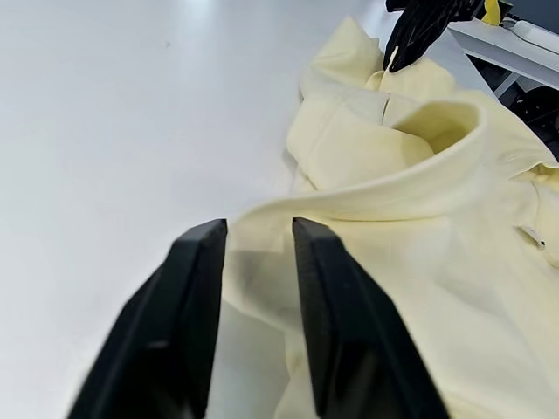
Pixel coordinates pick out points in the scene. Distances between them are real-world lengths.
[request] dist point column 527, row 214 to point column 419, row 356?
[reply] Point column 527, row 214 and point column 419, row 356 sit about 20.1 cm from each other.
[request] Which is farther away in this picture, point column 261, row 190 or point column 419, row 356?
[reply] From the camera's viewpoint, the farther of point column 261, row 190 and point column 419, row 356 is point column 261, row 190.
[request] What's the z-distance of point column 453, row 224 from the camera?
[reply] Point column 453, row 224 appears at a camera distance of 15.2 cm.
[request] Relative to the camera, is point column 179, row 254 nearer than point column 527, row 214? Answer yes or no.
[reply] Yes.
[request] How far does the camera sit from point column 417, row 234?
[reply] From the lens, point column 417, row 234 is about 13.7 cm away.
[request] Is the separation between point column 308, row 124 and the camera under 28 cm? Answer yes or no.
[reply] Yes.
